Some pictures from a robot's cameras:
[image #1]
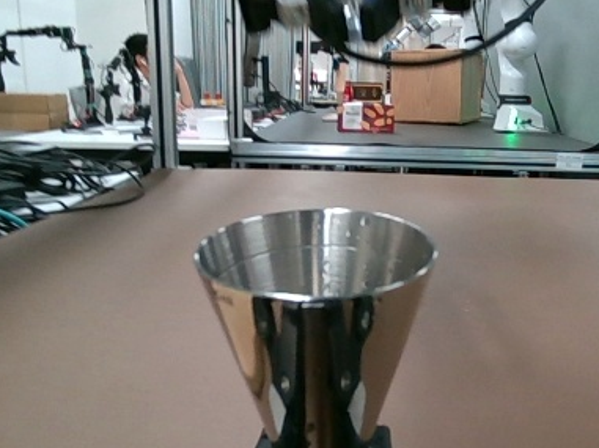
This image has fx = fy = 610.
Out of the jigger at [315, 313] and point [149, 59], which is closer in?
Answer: The jigger at [315, 313]
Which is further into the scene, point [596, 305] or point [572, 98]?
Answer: Point [572, 98]
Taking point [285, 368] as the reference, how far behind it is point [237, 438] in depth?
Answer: 21.8 centimetres
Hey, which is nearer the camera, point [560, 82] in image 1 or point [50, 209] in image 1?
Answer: Point [50, 209] in image 1
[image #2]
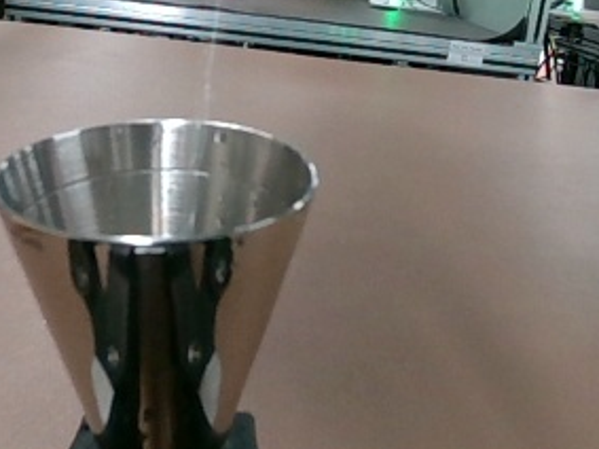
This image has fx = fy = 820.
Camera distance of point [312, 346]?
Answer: 35.2 centimetres
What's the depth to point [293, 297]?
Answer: 39.6 centimetres
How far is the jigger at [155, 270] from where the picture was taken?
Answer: 9.4 centimetres
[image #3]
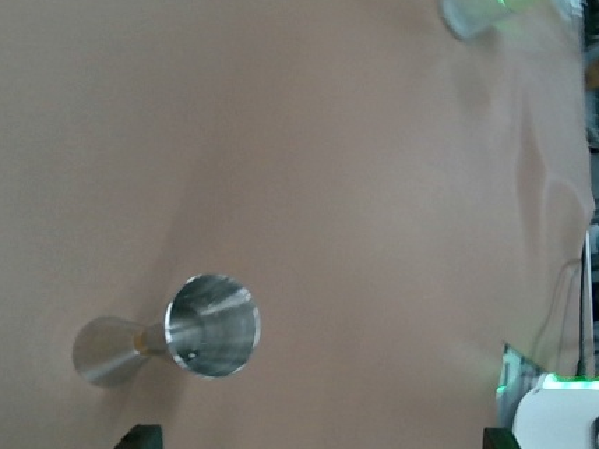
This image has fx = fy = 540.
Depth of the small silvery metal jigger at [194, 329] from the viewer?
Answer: 27.0 centimetres
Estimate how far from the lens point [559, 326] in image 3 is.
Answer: 73.3 centimetres
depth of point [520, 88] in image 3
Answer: 85.6 centimetres
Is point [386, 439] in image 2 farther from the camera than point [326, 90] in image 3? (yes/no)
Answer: No
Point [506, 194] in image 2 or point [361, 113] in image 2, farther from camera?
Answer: Point [361, 113] in image 2
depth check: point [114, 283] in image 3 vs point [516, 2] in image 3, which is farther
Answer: Point [516, 2] in image 3
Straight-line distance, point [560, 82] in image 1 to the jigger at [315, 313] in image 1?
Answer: 249.9 centimetres
